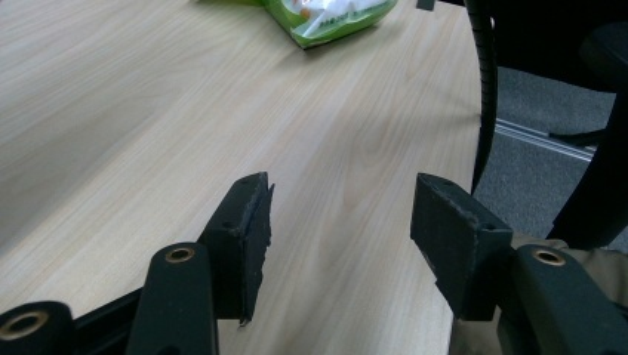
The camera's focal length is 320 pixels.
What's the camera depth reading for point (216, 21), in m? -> 0.332 m
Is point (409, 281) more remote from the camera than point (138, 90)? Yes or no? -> no
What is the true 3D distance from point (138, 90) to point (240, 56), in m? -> 0.092 m
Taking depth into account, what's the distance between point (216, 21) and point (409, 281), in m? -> 0.311 m
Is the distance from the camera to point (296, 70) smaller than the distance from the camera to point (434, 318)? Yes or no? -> no
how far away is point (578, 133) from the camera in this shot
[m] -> 1.148 m
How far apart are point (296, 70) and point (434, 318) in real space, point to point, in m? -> 0.222 m
